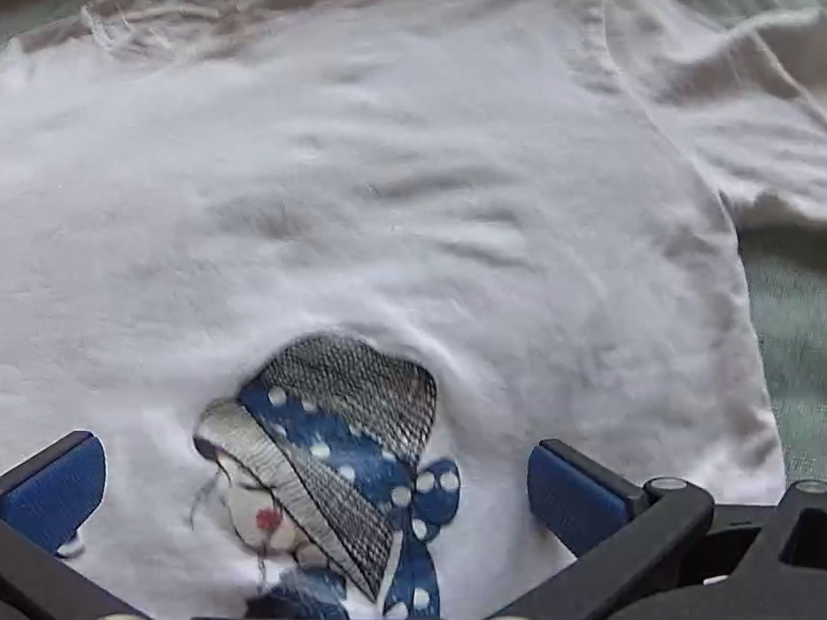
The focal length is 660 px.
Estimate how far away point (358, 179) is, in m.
0.223
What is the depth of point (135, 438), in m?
0.174
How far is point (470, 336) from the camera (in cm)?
17.2
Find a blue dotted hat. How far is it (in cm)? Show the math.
Location: (342, 461)
Endpoints: (304, 531), (433, 382)
Size in pixels = sqrt((433 - 304)^2 + (531 - 382)^2) = 197 px
True size: about 4.9 cm
Distance from the camera = focal length * true size / size in pixels = 660 * 4.9 / 197 = 16.4 cm
